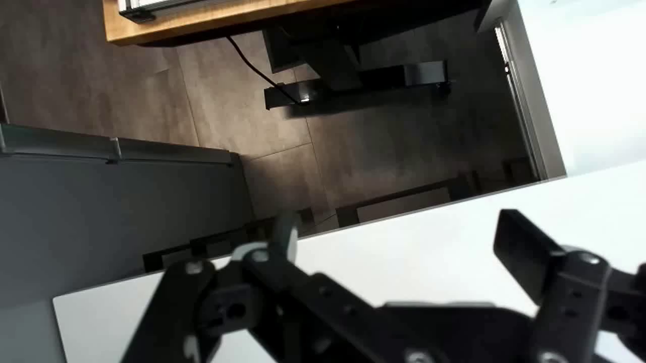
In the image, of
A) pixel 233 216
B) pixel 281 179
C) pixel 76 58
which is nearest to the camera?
pixel 233 216

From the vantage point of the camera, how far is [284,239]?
5.11 inches

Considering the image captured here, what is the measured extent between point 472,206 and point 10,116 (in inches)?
82.59

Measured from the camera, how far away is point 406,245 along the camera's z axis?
50.1 centimetres

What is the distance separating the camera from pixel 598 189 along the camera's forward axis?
0.448 m

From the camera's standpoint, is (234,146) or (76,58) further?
(76,58)

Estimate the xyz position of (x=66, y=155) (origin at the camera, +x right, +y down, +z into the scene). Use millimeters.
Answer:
(-502, -54, 719)

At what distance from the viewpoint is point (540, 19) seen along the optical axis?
513 millimetres

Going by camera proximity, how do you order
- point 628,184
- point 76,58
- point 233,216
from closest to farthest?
point 628,184
point 233,216
point 76,58

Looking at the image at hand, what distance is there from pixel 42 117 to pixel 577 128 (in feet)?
6.628

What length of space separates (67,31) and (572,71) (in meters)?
1.966

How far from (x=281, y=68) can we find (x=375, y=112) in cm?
40.7

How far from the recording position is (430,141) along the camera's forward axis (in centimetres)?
131.1

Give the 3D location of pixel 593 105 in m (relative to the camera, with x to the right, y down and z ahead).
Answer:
(0.362, -0.105, 0.500)

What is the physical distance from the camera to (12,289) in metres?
0.562

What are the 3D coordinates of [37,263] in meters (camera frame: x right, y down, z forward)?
(-0.472, 0.132, 0.608)

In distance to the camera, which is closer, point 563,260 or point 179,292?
point 179,292

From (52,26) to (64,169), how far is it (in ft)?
4.609

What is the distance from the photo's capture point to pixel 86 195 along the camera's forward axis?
2.412 feet

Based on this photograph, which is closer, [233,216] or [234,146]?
[233,216]

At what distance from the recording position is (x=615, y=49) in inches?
19.42

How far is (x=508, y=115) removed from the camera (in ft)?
4.128

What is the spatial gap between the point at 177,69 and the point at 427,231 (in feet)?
4.595
